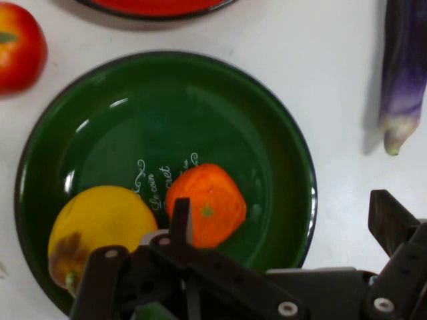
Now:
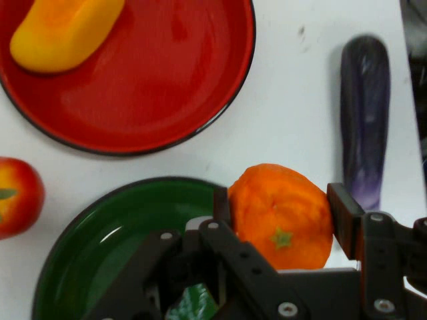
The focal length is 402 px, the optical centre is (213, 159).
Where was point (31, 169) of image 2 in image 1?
[32, 19]
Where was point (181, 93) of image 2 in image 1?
out of view
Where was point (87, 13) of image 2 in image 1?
out of view
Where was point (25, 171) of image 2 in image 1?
[25, 19]
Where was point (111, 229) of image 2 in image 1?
[119, 102]
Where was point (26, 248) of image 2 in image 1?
[22, 113]
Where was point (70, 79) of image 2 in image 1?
out of view
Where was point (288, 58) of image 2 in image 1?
out of view
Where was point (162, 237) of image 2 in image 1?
on the gripper
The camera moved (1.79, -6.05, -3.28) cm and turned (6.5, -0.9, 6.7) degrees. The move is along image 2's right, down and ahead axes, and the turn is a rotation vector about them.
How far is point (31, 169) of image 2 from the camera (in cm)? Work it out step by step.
Match in image 1: (32, 19)
Lens distortion: small
With the camera's turn undone = (32, 19) rotated by (-6.5, 0.9, -6.7) degrees = (33, 90)
Shift in y = 90 - 169 = -79 px
Pixels from centre = 90 - 159 = -69 px
Depth = (focal length · move down - pixels from centre · move ahead) / shift = (402 · (-6.05) - (-69) · (-3.28)) / (-79) = (-2432.1 - 226.32) / (-79) = -2658.42 / (-79) = 33.7 cm
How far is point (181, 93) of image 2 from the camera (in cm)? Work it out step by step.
Match in image 1: out of view, so can't triangulate
Estimated depth ≈ 37.8 cm
